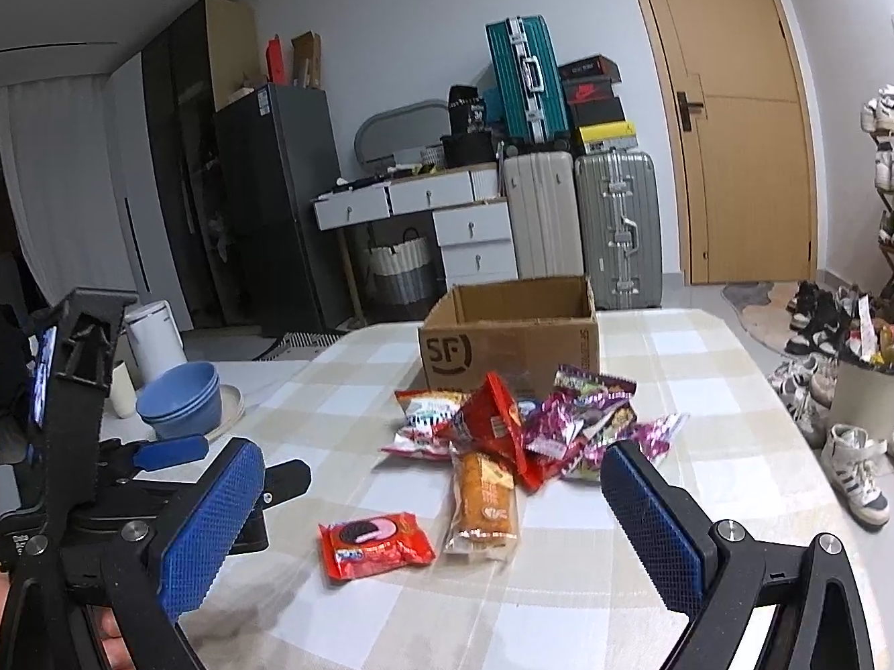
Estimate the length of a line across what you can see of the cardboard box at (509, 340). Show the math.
Actual size: about 21.8 cm
Endpoints: (420, 349), (597, 333)
Size in pixels = sqrt((597 - 420)^2 + (349 - 333)^2) = 178 px
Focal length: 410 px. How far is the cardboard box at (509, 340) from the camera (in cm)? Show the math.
Depth = focal length * actual size / size in pixels = 410 * 21.8 / 178 = 50.2 cm
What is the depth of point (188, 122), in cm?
217.2
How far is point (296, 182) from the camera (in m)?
2.082
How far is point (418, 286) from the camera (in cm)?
216.8
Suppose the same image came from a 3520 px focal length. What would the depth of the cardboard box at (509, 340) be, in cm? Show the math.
Depth = focal length * actual size / size in pixels = 3520 * 21.8 / 178 = 431.1 cm
